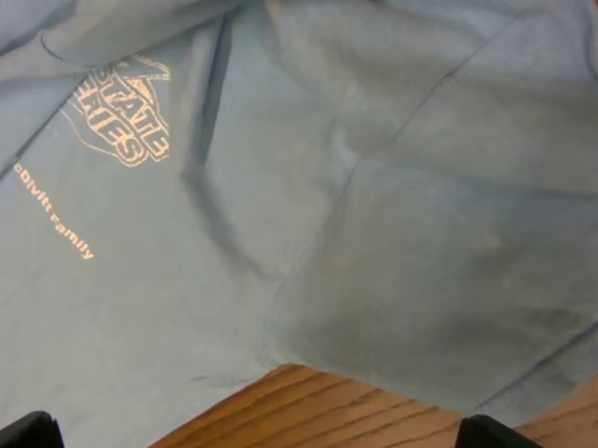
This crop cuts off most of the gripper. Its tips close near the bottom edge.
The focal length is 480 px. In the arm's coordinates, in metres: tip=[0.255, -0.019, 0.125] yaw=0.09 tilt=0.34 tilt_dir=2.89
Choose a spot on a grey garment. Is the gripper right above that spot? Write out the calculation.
Grey garment: at (377, 191)
Going straight down, the gripper lands at: (352, 252)
Error right in the picture ≈ 0.009 m
Error up in the picture ≈ 0.028 m
Picture right, in the arm's axes = (cos(yaw), sin(yaw)) = (cos(0.09), sin(0.09)) = (0.996, 0.090)
Picture up, in the arm's axes = (-sin(yaw), cos(yaw)) = (-0.090, 0.996)
Move = error right × picture right + error up × picture up = 0.009 × (0.996, 0.090) + 0.028 × (-0.090, 0.996) = (0.006, 0.029) m
Target = tip + move = (0.255, -0.019) + (0.006, 0.029) = (0.261, 0.010) m
Length of the move = √(0.006² + 0.029²) = 0.030 m
Lined up (within 0.02 m)? 0.030 ≥ 0.02, so no
